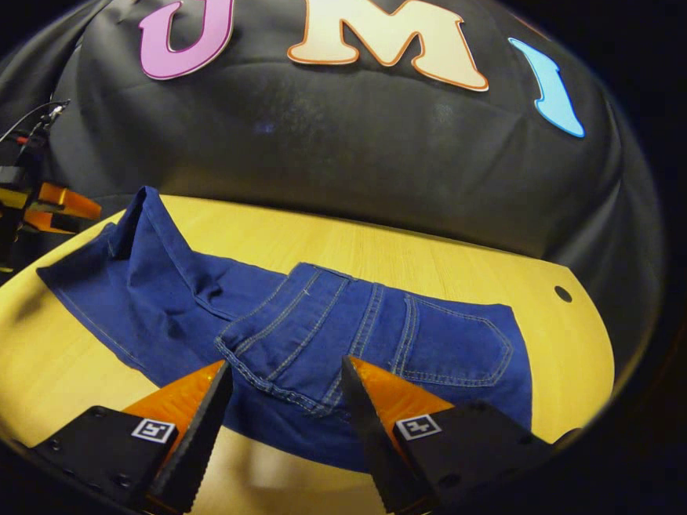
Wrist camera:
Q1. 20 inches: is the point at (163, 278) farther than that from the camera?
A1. No.

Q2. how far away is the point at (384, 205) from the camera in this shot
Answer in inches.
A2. Around 18.7 inches.

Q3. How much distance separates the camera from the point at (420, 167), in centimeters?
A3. Around 41.3 centimeters.

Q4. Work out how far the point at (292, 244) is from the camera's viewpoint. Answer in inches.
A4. Around 15.7 inches.

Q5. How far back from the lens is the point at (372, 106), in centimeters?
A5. Around 35.1 centimeters.

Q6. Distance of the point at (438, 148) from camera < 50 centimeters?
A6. Yes.

